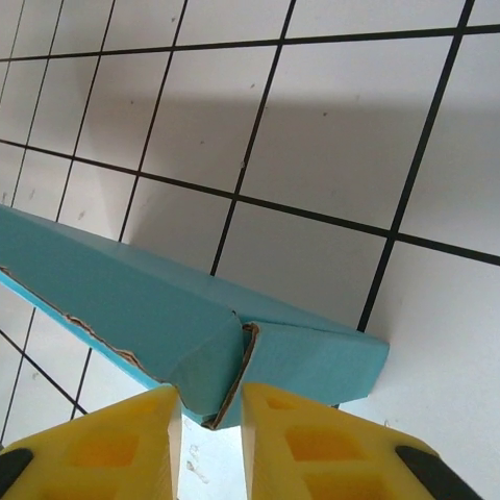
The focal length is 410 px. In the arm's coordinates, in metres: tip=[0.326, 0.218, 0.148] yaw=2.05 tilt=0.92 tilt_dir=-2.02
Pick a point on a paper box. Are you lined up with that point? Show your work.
Paper box: at (181, 327)
Spot straight below the gripper: (230, 402)
Error right in the image ≈ -0.007 m
Error up in the image ≈ 0.018 m
Image right, in the arm's axes = (cos(yaw), sin(yaw)) = (cos(2.05), sin(2.05)) = (-0.461, 0.887)
Image up, in the arm's axes = (-sin(yaw), cos(yaw)) = (-0.887, -0.461)
Move = error right · image right + error up · image up = -0.007 · (-0.461, 0.887) + 0.018 · (-0.887, -0.461) = (-0.013, -0.015) m
Target = tip + move = (0.326, 0.218) + (-0.013, -0.015) = (0.313, 0.203) m
Length of the move = √((-0.013)² + (-0.015)²) = 0.01985 m
Lined up (within 0.02 m)? 0.01985 < 0.02, so yes
